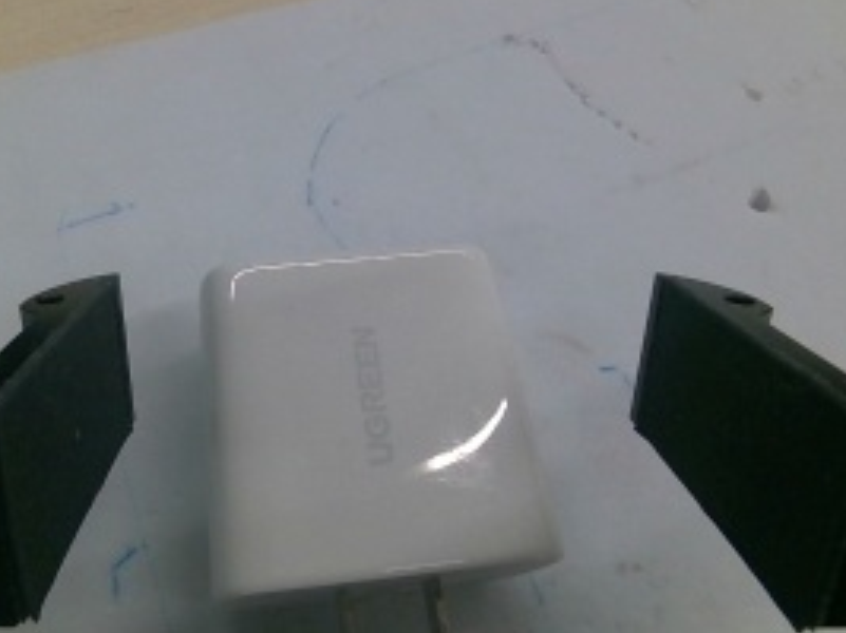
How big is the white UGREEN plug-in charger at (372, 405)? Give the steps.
Real size ≈ 5.0 cm
Opposite edges: (360, 257), (387, 579)
Apparent size = √((387 - 360)² + (579 - 257)²) = 323 px
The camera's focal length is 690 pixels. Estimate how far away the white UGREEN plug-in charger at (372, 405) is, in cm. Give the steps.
Depth = focal length · real size / apparent size = 690 · 5.0 / 323 = 10.7 cm
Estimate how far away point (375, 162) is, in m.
0.152
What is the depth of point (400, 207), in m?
0.146
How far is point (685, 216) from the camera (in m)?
0.148
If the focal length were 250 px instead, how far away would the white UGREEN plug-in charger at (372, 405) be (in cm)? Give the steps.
Depth = focal length · real size / apparent size = 250 · 5.0 / 323 = 3.9 cm
